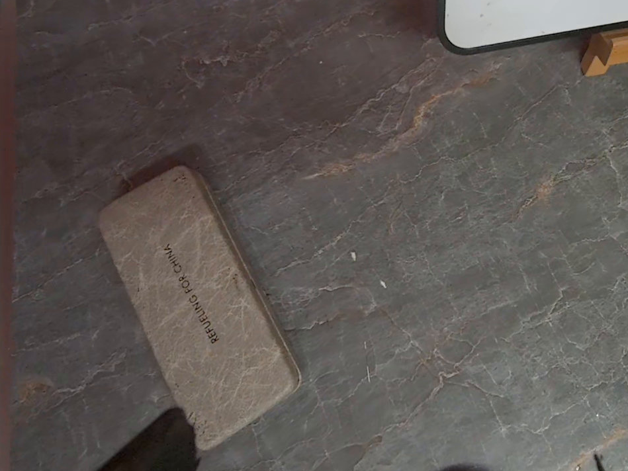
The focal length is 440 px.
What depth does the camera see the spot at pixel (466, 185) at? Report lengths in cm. Estimated at 32.7 centimetres.
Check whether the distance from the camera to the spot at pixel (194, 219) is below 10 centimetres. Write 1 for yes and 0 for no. 0
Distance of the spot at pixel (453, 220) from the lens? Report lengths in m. Depth: 0.325 metres.
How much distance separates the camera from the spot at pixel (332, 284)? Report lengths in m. It's roughly 0.334 metres from the lens.
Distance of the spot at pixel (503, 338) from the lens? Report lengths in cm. The camera is 31.0 centimetres from the spot at pixel (503, 338).
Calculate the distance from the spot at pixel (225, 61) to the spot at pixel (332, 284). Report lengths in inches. Roughly 7.4 inches.
